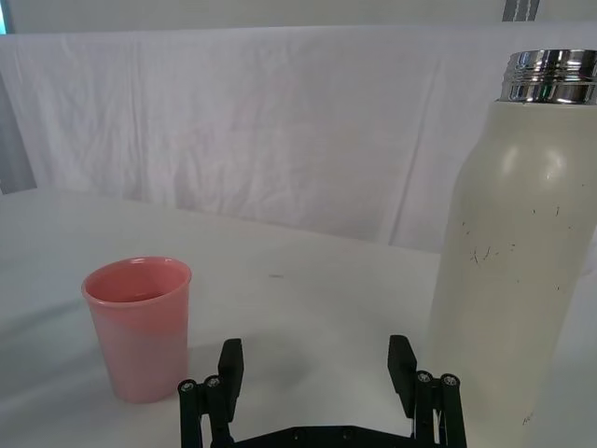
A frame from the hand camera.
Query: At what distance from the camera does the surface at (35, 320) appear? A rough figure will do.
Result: roughly 34 centimeters
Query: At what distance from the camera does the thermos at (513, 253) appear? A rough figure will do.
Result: roughly 16 centimeters
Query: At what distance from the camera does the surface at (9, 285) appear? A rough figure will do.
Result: roughly 39 centimeters
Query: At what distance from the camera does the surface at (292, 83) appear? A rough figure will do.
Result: roughly 59 centimeters
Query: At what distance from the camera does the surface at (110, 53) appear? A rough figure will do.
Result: roughly 70 centimeters
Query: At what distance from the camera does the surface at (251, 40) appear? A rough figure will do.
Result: roughly 59 centimeters
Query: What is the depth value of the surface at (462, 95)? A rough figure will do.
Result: roughly 50 centimeters
